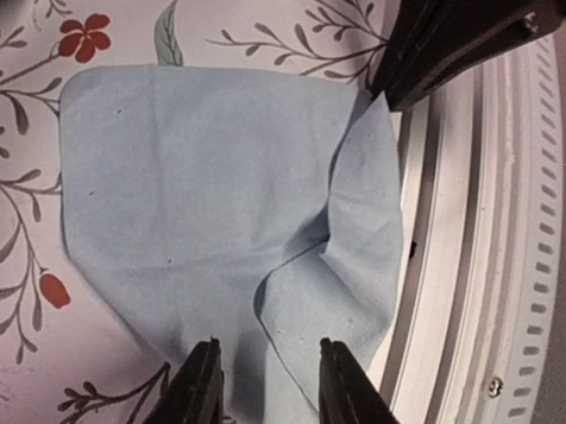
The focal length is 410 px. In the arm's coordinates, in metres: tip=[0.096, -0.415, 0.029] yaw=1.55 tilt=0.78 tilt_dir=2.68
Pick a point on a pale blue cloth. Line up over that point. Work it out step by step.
Pale blue cloth: at (232, 195)
Going straight down, the gripper lands at: (242, 340)
Offset right in the image ≈ -0.003 m
Offset up in the image ≈ 0.045 m
Image right, in the arm's axes = (cos(yaw), sin(yaw)) = (cos(1.55), sin(1.55)) = (0.021, 1.000)
Image up, in the arm's axes = (-sin(yaw), cos(yaw)) = (-1.000, 0.021)
Move = offset right × image right + offset up × image up = -0.003 × (0.021, 1.000) + 0.045 × (-1.000, 0.021) = (-0.045, -0.002) m
New position = tip + move = (0.096, -0.415) + (-0.045, -0.002) = (0.051, -0.417) m
Length of the move = √((-0.045)² + (-0.002)²) = 0.045 m
Lined up before the move (within 0.02 m)? 0.045 ≥ 0.02, so no
